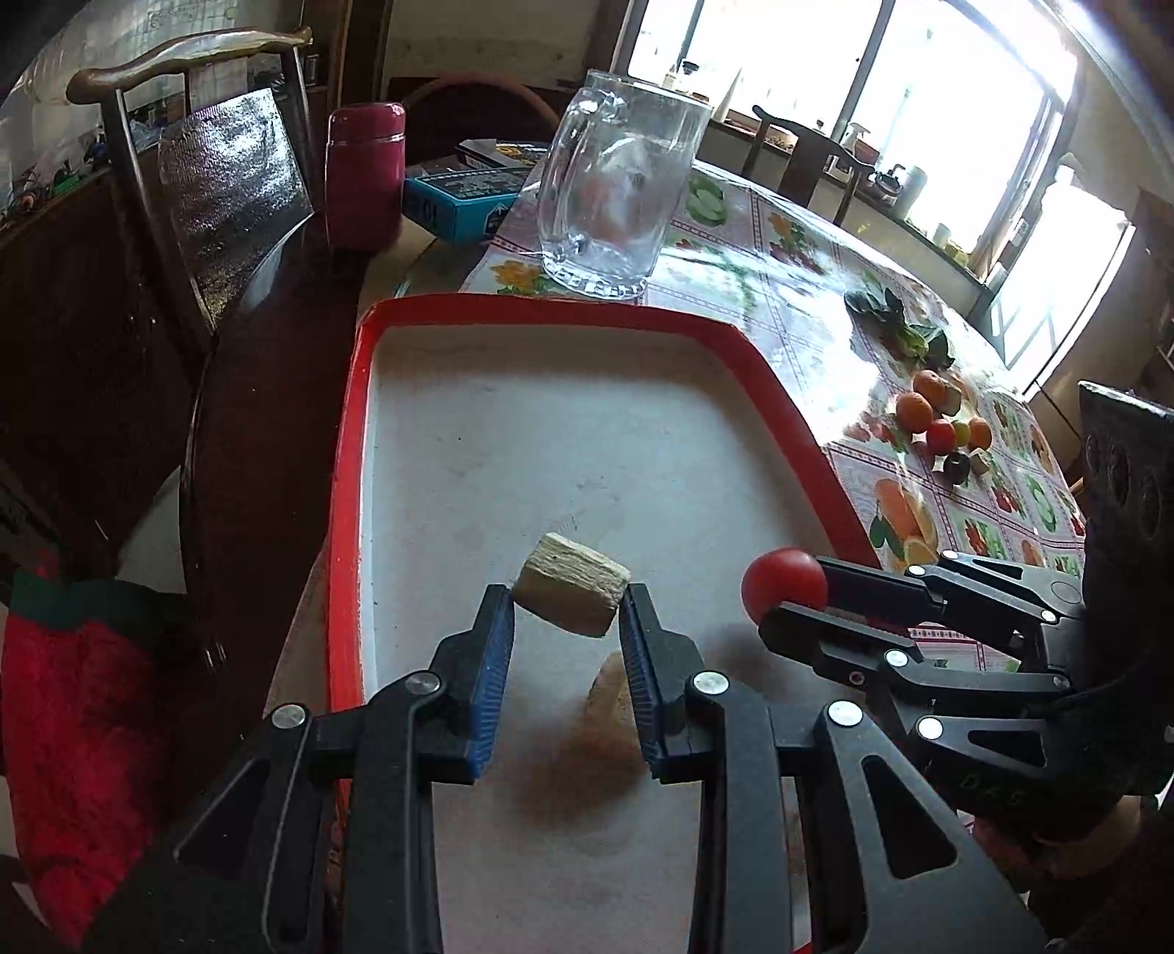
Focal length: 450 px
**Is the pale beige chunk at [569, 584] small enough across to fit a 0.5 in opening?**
no

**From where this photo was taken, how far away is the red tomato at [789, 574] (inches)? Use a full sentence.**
Looking through the camera, the red tomato at [789, 574] is about 5.5 in away.

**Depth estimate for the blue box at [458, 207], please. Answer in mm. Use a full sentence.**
Along the camera's viewing axis, the blue box at [458, 207] is 272 mm out.

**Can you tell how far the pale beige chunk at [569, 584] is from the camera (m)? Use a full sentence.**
In camera coordinates, the pale beige chunk at [569, 584] has a depth of 0.112 m.

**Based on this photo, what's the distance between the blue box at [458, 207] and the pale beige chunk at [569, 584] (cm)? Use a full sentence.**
Measured point to point, the blue box at [458, 207] and the pale beige chunk at [569, 584] are 28.2 cm apart.

